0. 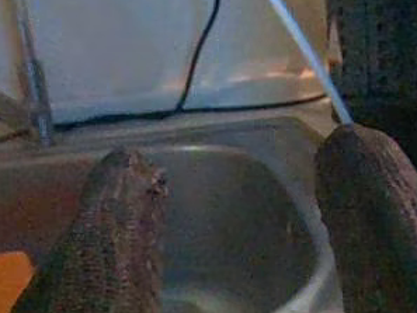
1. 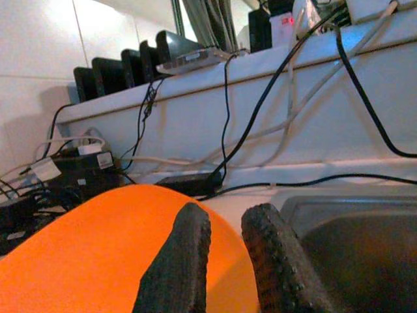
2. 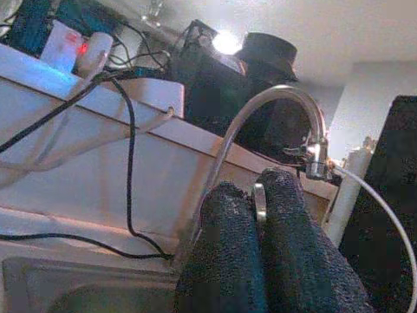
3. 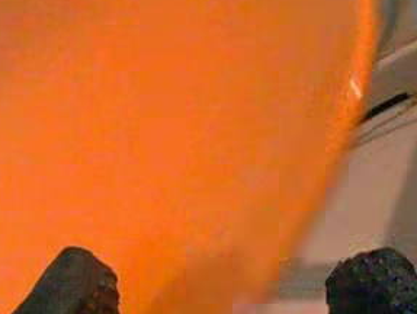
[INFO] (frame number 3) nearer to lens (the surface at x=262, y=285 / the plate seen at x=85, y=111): the surface at x=262, y=285
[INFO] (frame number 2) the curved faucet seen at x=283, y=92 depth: 50.2 centimeters
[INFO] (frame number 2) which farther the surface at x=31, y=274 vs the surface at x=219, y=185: the surface at x=31, y=274
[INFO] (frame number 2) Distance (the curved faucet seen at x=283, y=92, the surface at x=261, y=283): 46.5 centimeters
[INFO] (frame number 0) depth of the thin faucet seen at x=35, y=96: 56.7 centimeters
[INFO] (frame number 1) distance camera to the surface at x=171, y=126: 55.6 centimeters
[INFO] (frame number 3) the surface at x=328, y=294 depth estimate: 10.2 centimeters
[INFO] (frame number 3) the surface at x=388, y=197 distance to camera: 34.8 centimeters
